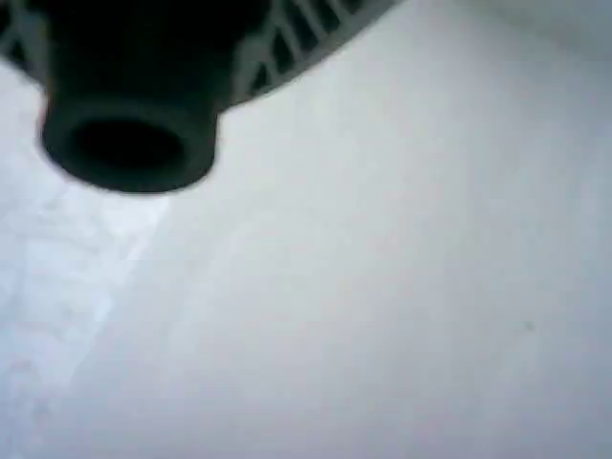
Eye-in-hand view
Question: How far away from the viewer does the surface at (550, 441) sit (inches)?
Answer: About 10.7 inches from the camera.

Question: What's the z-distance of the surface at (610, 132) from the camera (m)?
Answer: Approximately 0.233 metres.

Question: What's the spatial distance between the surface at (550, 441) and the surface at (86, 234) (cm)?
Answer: My estimate is 30.3 centimetres.

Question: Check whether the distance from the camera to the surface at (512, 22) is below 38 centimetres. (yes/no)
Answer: yes

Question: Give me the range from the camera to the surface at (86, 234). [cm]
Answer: The surface at (86, 234) sits about 23.0 centimetres away.

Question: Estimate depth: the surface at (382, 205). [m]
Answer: Estimated at 0.235 metres.

